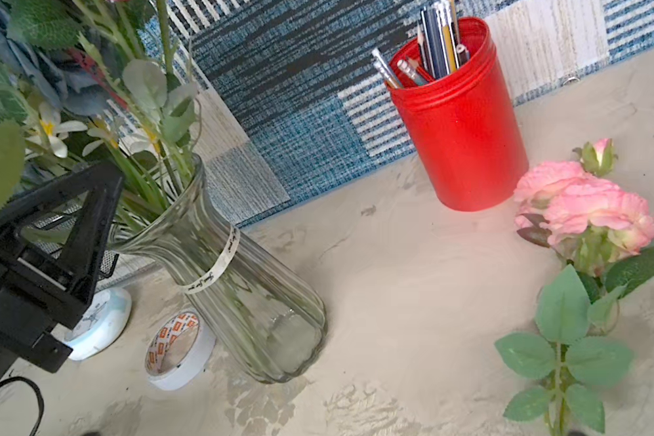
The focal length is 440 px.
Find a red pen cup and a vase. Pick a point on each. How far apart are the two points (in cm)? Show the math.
Red pen cup: pixel (458, 117), depth ≈ 41.0 cm
Vase: pixel (261, 311), depth ≈ 40.0 cm
Difference in the image plane ≈ 24.5 cm
Depth difference = 41.0 - 40.0 = 1.0 cm
Distance = sqrt(difference in the image plane^2 + depth difference^2) = sqrt(24.5^2 + 1.0^2) = 24.5 cm
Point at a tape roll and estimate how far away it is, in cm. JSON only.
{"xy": [174, 368], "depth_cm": 51.1}
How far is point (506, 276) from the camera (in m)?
0.411
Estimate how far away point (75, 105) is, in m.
0.252
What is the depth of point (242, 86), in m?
0.584
